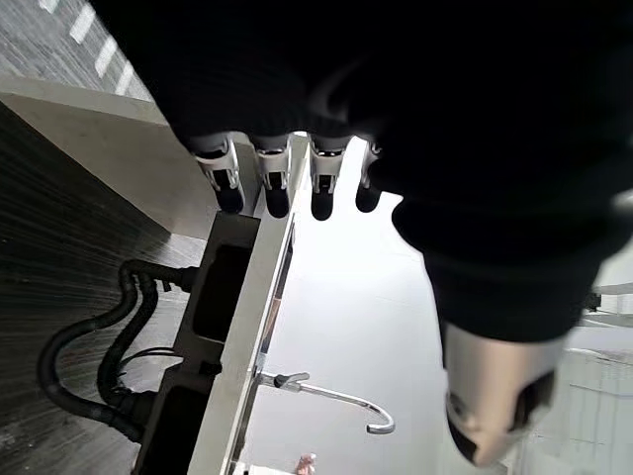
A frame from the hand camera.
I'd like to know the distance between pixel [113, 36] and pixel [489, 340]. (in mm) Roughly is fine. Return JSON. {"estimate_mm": 111}
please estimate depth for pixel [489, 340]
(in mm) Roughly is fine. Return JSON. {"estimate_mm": 75}
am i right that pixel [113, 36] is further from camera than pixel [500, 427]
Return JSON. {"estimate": false}
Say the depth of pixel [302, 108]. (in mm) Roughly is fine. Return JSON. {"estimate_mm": 83}
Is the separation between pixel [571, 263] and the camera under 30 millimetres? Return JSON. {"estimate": false}
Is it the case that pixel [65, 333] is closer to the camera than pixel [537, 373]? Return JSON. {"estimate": false}
